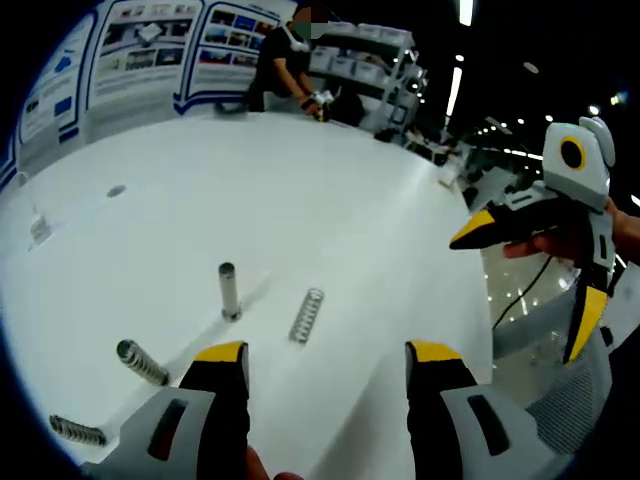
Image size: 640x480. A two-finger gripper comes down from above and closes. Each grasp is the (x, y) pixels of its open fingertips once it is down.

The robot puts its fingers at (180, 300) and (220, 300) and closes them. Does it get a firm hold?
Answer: No

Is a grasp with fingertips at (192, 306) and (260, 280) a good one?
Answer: Yes

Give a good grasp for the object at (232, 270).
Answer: [[208, 296], [250, 296]]

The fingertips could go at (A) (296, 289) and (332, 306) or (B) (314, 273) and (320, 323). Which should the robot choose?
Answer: A

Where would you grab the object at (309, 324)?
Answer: [[291, 299], [329, 313]]

